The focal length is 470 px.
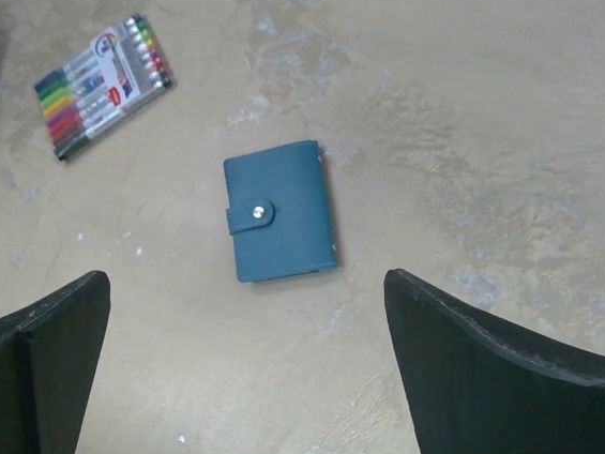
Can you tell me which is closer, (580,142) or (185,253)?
(580,142)

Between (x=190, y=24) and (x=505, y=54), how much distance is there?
280 mm

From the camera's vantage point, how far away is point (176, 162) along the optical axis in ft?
1.370

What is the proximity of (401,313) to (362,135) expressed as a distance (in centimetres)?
26.0

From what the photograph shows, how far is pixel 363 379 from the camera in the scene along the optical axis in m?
0.342

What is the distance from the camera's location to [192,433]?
367 mm

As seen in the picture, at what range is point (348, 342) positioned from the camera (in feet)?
1.148

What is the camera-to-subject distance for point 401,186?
362mm

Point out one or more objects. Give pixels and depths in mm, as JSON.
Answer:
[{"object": "striped marker pack", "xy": [104, 82], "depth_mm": 442}, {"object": "card holder", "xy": [281, 213], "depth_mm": 363}]

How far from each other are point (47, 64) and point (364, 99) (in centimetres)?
35.4

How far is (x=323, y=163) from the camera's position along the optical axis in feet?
1.251

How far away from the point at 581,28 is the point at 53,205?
1.558 feet

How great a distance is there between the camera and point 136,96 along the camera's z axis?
1.393 feet

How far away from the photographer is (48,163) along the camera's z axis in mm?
459

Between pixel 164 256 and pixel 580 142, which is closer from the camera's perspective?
pixel 580 142

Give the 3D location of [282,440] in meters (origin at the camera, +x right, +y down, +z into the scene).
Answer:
(-0.016, 0.161, 0.348)

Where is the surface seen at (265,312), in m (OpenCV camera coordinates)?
(-0.031, 0.068, 0.370)

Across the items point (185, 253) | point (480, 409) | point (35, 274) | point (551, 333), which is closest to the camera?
point (480, 409)
